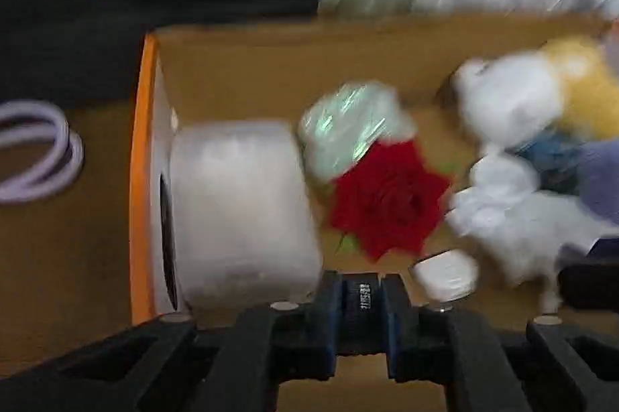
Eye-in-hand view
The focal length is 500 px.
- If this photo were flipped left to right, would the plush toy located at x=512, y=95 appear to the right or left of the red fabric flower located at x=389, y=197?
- left
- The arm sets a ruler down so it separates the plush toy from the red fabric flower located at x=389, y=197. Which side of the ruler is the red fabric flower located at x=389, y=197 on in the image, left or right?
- left
